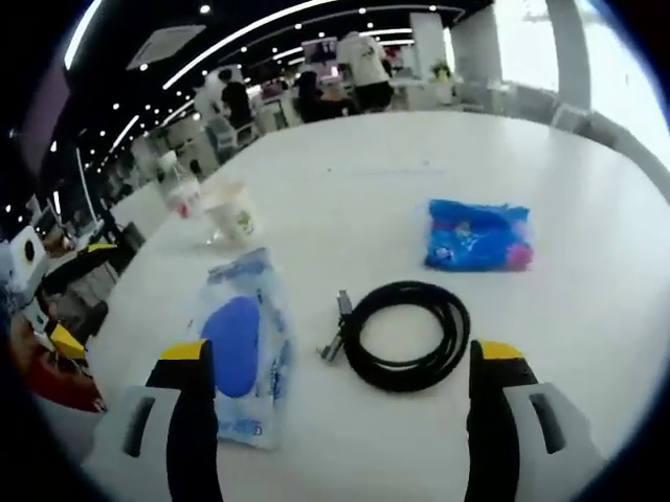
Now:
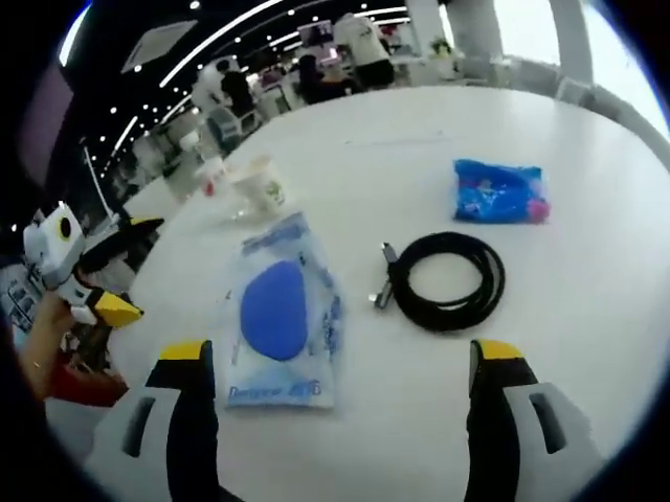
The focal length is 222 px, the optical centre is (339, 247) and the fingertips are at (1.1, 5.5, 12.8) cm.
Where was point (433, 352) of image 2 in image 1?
[380, 411]
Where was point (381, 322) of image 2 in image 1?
[329, 374]
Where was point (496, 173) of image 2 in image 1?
[476, 214]
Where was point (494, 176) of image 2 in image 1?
[473, 217]
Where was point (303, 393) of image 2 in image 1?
[246, 432]
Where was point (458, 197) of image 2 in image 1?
[429, 241]
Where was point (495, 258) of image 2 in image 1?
[462, 313]
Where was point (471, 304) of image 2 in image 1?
[423, 367]
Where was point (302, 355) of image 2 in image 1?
[249, 394]
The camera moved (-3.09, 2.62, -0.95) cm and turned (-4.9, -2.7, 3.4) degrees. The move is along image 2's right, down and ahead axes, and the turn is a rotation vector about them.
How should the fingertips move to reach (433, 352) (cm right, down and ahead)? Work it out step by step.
Match in image 1: (380, 411)
Lens distortion: too large to triangulate
Depth by eye: about 14.7 cm
Right of the camera: about 7.3 cm
Down from the camera: about 8.2 cm
Offset = (right, down, depth) - fingertips = (7.3, 8.2, 14.7) - (1.1, 5.5, 12.8) = (6.2, 2.7, 1.9) cm
Between the fingers? no
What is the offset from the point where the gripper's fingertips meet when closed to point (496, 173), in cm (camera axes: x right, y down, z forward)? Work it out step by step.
Match in image 1: (476, 214)
Lens distortion: too large to triangulate
Depth by eye: about 20.5 cm
Right of the camera: about 18.7 cm
Down from the camera: about -8.8 cm
Offset = (right, down, depth) - fingertips = (18.7, -8.8, 20.5) - (1.1, 5.5, 12.8) = (17.6, -14.3, 7.7) cm
Between the fingers? no
